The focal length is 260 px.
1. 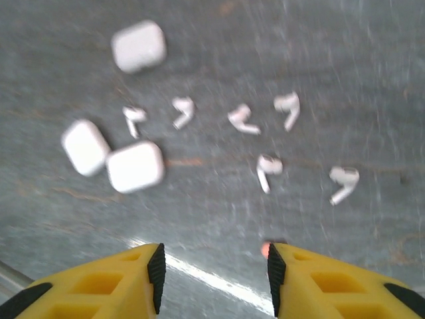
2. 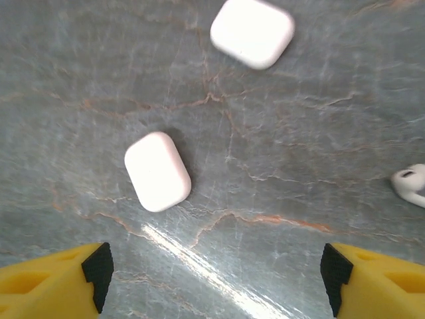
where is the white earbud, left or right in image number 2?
right
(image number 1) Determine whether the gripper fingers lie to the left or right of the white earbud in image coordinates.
left
